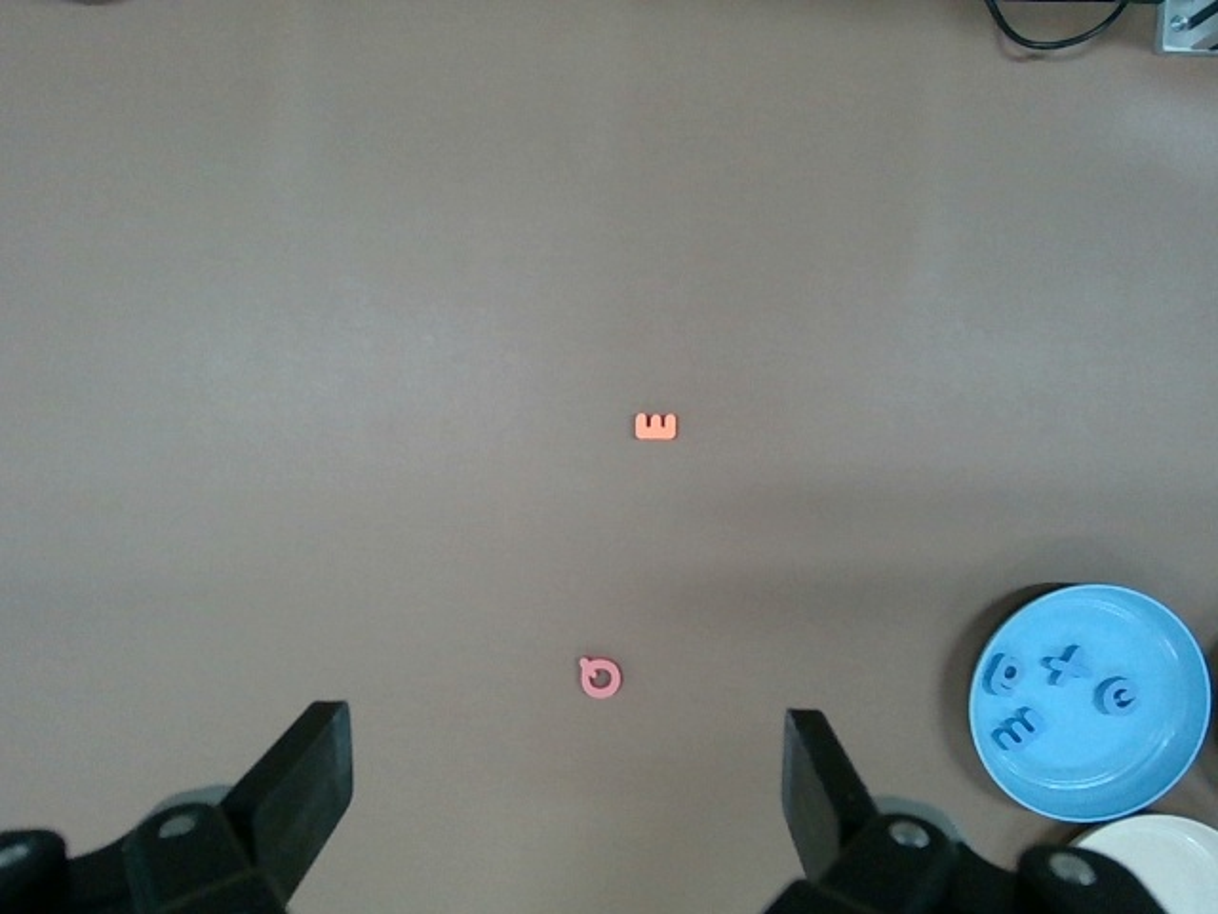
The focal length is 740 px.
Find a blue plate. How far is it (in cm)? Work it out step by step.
Pixel: (1089, 699)
Edge pixels: (1089, 585), (1089, 821)
Span in the image = 821 - 585 = 236 px
Real span: about 19.9 cm
Distance from the camera = focal length * real span / span in the image = 740 * 19.9 / 236 = 62.4 cm
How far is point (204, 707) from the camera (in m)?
0.614
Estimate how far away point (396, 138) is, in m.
0.589
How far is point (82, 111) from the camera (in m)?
0.584
